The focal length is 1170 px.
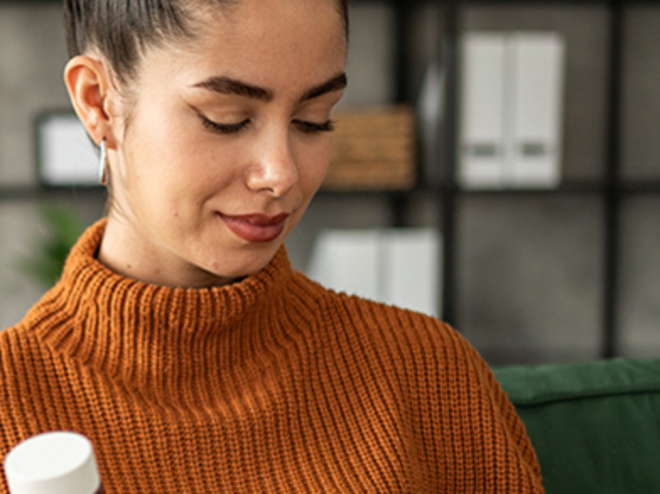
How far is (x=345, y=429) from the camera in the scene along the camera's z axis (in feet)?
3.37

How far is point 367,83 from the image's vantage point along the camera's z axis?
332 cm

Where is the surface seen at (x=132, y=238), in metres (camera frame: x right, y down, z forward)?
(-0.17, -0.01, 1.00)

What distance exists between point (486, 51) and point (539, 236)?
0.68 meters

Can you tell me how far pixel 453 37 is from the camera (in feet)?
9.69

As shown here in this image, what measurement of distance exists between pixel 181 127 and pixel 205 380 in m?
0.23

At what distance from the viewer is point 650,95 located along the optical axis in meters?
3.55

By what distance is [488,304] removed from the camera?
3.49m

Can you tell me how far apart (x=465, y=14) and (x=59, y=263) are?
1.33 m

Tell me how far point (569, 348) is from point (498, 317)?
0.75 ft

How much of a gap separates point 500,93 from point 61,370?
88.6 inches

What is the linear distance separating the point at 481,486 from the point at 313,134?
1.14 ft

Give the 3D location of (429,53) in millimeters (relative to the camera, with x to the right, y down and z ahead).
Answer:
(243, -502, 3207)

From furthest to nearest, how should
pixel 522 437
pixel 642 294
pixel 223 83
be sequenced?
pixel 642 294, pixel 522 437, pixel 223 83

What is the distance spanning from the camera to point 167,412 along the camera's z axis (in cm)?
96

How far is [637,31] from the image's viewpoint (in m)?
3.53

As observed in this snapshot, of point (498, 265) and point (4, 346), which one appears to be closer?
point (4, 346)

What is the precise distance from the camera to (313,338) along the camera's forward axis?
1.06 meters

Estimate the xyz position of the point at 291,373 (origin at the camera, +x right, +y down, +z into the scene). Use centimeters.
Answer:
(-3, 11, 103)

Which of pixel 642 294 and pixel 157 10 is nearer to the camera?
pixel 157 10

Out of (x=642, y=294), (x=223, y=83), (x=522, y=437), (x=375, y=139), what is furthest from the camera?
(x=642, y=294)

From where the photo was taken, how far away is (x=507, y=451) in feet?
3.52
